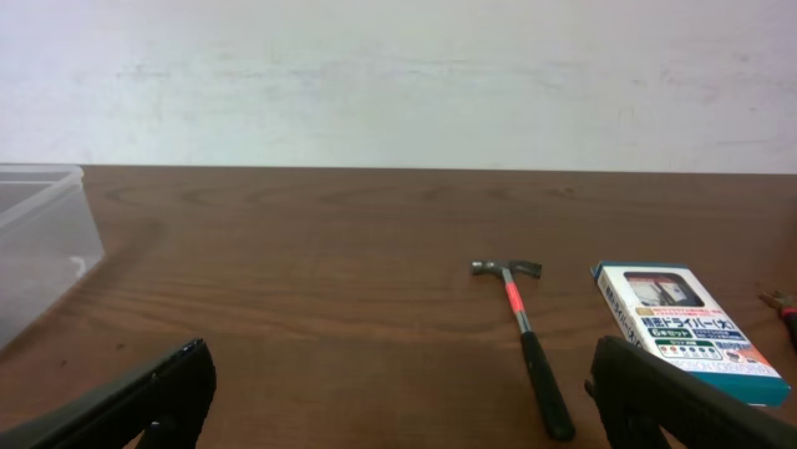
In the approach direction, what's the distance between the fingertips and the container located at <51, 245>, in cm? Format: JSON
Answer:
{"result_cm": 23.5}
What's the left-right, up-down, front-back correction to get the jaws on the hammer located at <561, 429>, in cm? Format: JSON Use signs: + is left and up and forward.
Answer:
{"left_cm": -10.2, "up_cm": -14.8, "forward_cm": 10.1}
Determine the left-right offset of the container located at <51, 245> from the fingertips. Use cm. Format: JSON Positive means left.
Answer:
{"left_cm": 30.1}
